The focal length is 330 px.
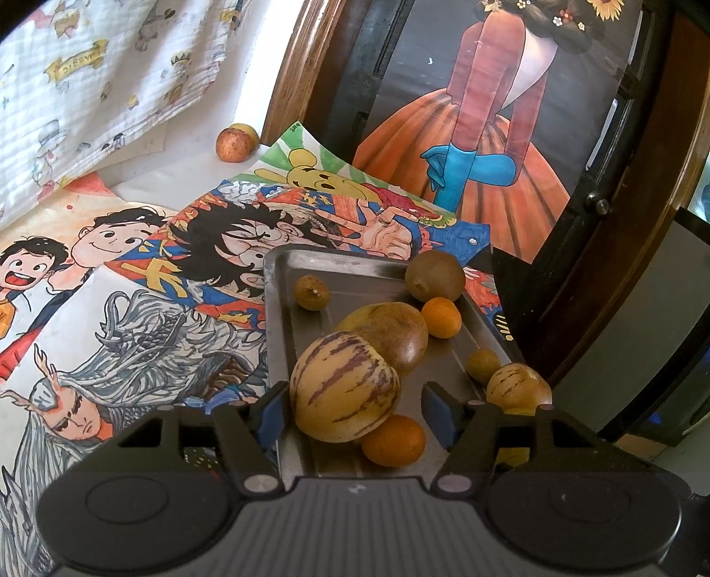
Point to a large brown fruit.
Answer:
(391,333)

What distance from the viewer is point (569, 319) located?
32.19 inches

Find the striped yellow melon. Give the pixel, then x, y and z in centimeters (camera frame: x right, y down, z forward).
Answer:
(343, 386), at (-0.5, 3.2, 13.2)

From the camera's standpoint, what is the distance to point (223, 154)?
1.527ft

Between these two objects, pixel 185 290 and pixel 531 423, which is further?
pixel 185 290

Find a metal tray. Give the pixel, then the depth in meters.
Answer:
(275, 320), 0.213 meters

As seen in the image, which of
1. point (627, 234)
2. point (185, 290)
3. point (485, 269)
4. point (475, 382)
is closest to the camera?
point (185, 290)

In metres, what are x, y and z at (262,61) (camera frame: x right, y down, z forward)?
(-0.179, -0.465, 0.478)

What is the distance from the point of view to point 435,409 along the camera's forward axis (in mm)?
116

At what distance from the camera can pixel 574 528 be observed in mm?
38

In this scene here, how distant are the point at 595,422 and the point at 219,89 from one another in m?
1.048

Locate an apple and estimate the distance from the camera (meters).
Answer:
(230, 144), 0.456 meters

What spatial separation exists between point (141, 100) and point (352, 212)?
0.303 metres

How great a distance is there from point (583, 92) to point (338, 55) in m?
0.643

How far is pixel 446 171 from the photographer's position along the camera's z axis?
76.9 cm

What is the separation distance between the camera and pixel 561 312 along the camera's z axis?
870mm

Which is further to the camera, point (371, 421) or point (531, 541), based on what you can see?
point (371, 421)

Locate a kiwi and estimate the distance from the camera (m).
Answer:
[435, 276], 0.289 m

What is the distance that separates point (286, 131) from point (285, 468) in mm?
576

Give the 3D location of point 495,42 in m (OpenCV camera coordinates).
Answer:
(0.335, -0.643, 0.551)

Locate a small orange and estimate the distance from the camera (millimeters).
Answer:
(393,440), 154 millimeters

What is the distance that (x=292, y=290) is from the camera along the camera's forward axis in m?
0.259

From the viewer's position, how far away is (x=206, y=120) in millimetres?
454
